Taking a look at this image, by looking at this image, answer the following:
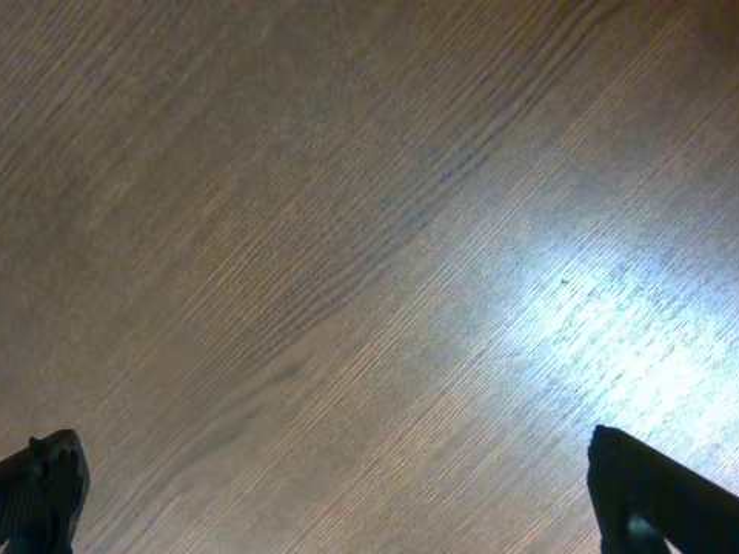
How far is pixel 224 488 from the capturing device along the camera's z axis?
285 mm

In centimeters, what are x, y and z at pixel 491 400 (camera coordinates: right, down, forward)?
(7.2, 7.4, 30.7)

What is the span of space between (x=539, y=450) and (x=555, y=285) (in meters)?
0.10

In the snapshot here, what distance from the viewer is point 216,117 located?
0.833ft

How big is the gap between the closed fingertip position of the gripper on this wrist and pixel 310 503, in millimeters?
227

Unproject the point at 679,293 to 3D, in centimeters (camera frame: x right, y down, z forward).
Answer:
(18.6, 1.0, 31.7)

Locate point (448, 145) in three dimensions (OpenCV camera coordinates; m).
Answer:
(0.043, -0.072, 0.278)

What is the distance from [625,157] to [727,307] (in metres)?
0.12

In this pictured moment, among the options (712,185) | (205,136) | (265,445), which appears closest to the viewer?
(205,136)

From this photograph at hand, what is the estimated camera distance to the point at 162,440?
27.5cm

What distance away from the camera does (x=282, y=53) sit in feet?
0.84

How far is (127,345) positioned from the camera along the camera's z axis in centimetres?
26.3

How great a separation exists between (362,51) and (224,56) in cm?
7.2

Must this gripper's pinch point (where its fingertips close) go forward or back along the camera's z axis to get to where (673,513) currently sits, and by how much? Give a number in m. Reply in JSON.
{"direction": "back", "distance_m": 0.019}

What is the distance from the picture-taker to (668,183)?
305 mm

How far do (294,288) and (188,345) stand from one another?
2.63 inches

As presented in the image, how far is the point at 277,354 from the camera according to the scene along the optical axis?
27.9 centimetres

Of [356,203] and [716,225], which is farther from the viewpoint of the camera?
[716,225]

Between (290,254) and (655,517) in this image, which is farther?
(290,254)

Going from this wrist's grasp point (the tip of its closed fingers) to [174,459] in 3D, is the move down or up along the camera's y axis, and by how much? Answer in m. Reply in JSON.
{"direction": "down", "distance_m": 0.070}

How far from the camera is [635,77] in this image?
29.1 centimetres

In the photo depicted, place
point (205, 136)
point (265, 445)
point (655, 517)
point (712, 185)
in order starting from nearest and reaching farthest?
point (655, 517), point (205, 136), point (265, 445), point (712, 185)

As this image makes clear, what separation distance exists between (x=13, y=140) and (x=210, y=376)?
0.16 m

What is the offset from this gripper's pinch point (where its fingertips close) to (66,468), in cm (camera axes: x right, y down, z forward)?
(-4.6, 0.0, -1.0)

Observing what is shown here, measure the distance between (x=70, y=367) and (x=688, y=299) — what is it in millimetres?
363

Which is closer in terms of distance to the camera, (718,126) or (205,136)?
(205,136)

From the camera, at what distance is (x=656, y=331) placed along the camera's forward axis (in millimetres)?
318
